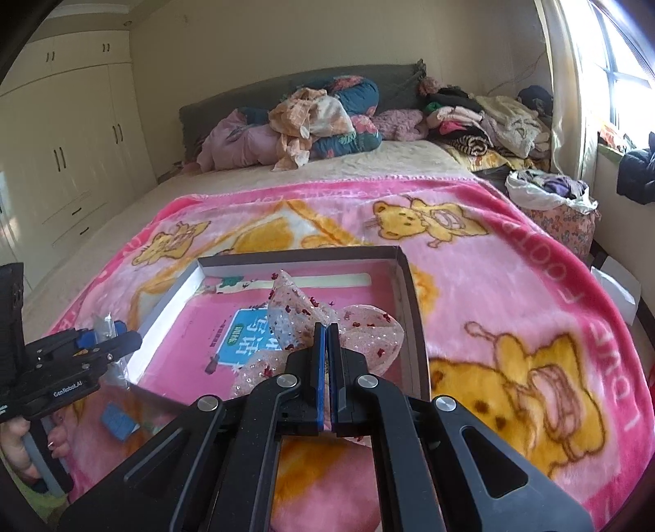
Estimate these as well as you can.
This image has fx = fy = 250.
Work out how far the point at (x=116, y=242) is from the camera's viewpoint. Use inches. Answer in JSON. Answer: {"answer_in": 27.2}
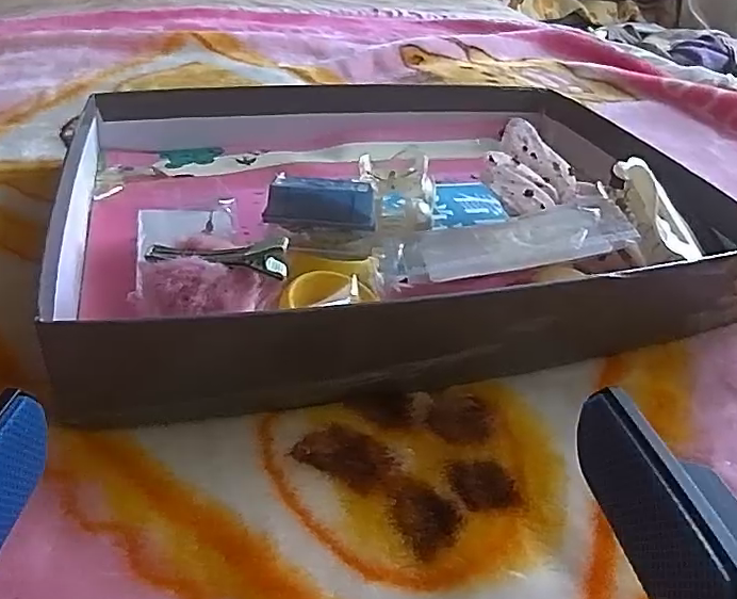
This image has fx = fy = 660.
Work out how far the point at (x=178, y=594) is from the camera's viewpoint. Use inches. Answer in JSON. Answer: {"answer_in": 5.8}
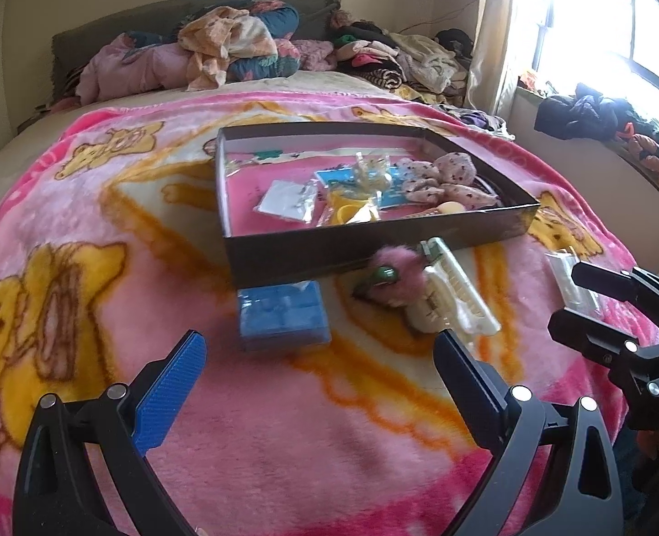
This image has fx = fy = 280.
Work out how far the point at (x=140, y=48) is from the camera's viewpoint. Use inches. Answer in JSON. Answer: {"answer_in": 30.0}
